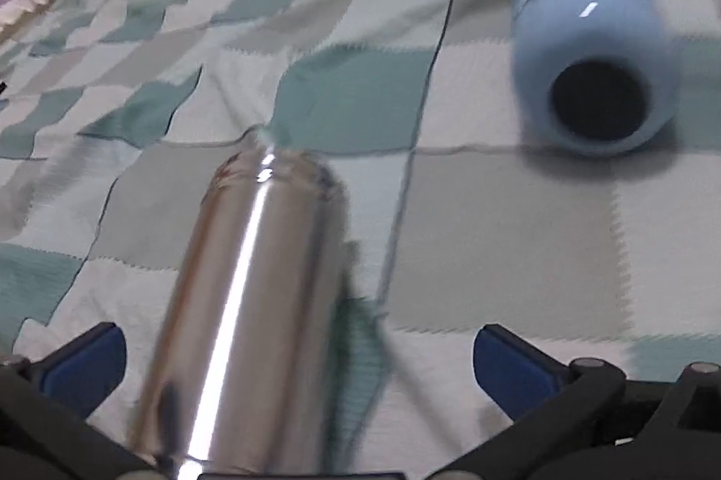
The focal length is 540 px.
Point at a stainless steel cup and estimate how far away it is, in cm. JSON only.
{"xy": [233, 395], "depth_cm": 15.7}
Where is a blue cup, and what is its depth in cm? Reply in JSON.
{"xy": [594, 47], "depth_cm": 19.0}
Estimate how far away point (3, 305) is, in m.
0.298
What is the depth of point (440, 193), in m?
0.251
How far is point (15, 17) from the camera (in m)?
0.930
